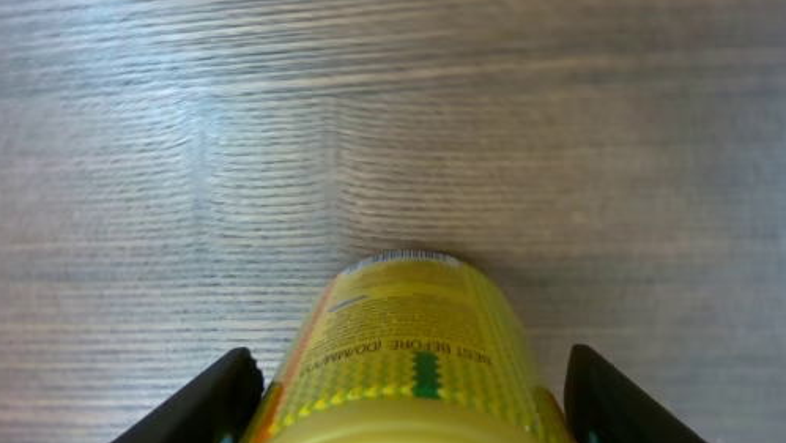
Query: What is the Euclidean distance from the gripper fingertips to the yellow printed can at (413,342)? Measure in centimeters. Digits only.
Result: 1.8
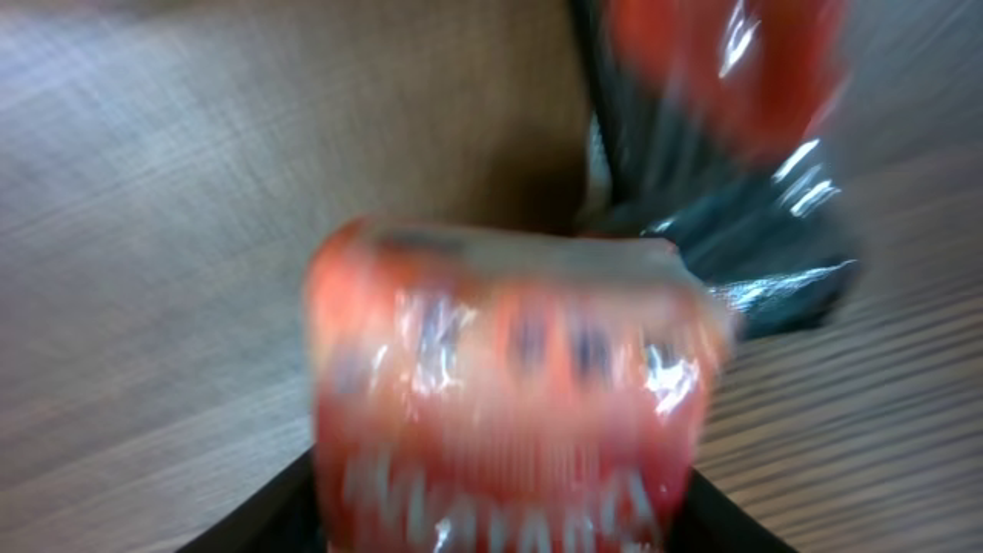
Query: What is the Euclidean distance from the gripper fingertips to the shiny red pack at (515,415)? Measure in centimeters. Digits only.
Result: 3.6
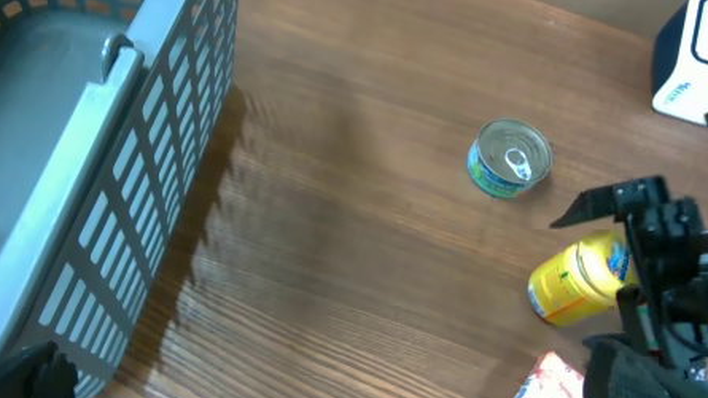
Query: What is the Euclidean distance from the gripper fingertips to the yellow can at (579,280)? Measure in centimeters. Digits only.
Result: 35.6
